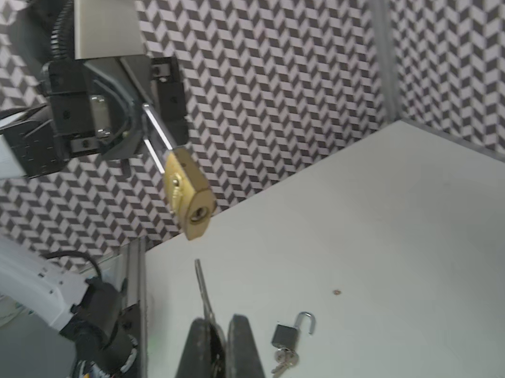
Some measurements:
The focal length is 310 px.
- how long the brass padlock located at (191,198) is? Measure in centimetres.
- 3.6 centimetres
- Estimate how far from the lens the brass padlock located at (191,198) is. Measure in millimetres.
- 129 millimetres
